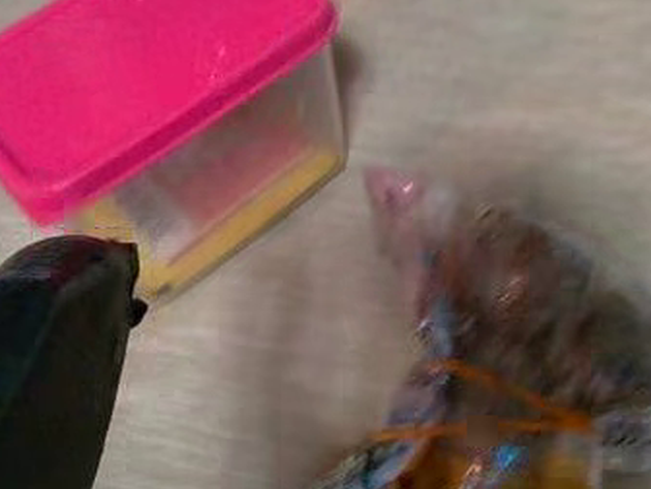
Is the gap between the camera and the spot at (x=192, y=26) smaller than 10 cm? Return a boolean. False
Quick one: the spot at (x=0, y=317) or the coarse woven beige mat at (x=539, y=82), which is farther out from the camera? The coarse woven beige mat at (x=539, y=82).
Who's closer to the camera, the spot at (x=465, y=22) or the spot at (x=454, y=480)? The spot at (x=454, y=480).
